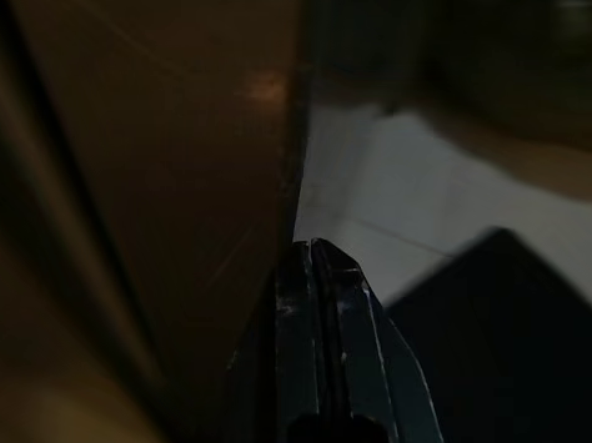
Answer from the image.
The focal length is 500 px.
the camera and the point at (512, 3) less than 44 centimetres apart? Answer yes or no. No
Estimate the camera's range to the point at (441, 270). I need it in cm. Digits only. 86.6
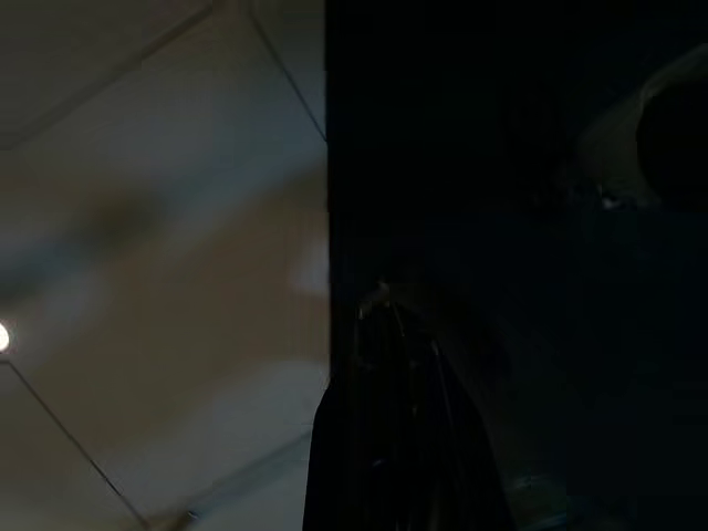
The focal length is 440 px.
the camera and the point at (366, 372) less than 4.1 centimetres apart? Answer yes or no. No
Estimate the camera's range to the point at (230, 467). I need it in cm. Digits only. 69.7
